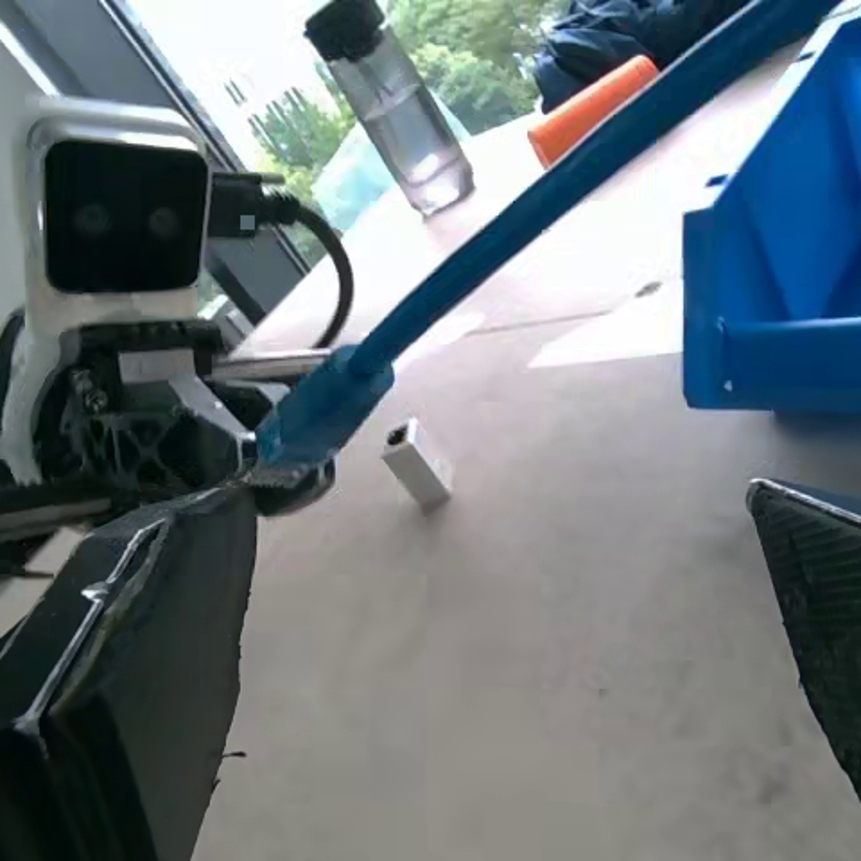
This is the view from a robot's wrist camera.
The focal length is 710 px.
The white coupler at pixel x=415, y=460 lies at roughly 318 mm from the camera.
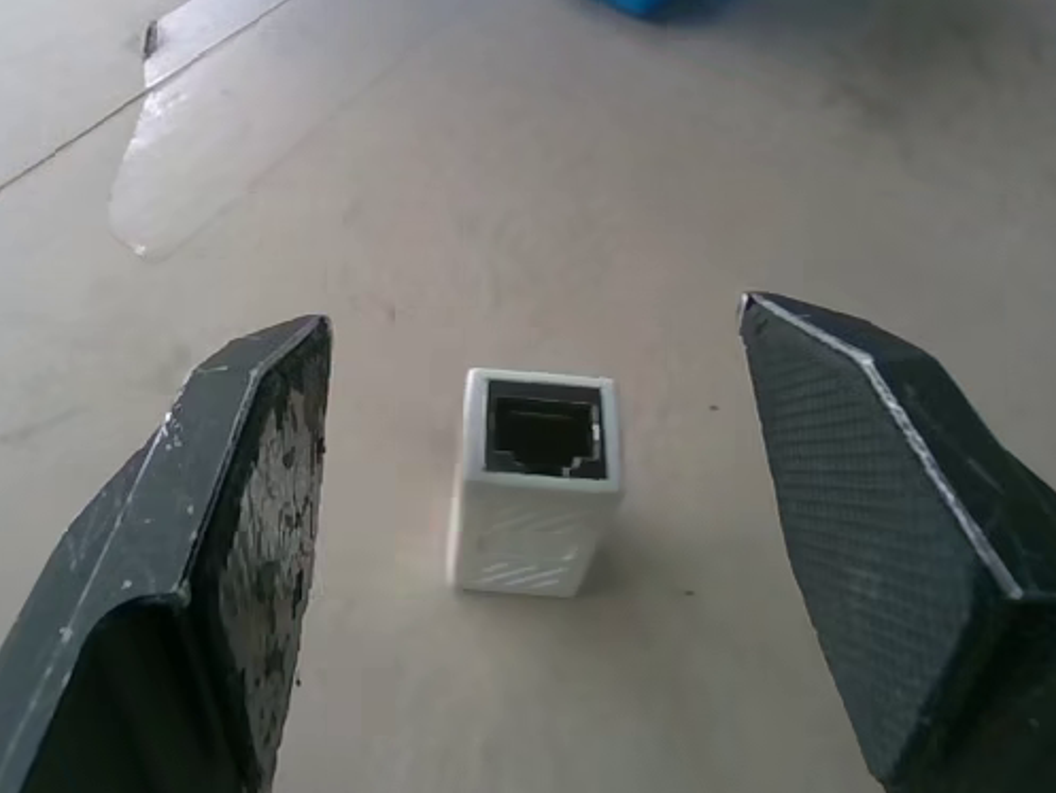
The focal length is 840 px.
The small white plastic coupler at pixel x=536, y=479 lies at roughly 104 mm from the camera.
